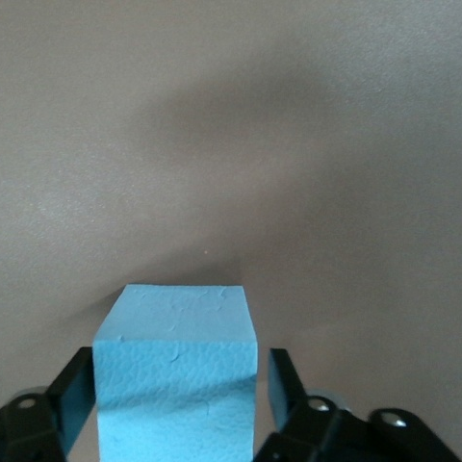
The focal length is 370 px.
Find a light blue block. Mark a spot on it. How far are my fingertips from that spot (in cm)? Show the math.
Where the fingertips would meet: pixel (182, 376), depth ≈ 16.4 cm
Light blue block: pixel (176, 346), depth ≈ 13.2 cm
Ahead = object depth - fingertip depth = 13.2 - 16.4 = -3.2 cm
Right of the fingertips ≈ 0.0 cm
Down from the fingertips ≈ -2.3 cm
Straight-line distance = √(ahead² + right² + down²) = √((-3.2)² + 0.0² + (-2.3)²) = 3.9 cm
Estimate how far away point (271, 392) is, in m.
0.152
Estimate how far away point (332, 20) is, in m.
0.163
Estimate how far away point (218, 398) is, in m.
0.135
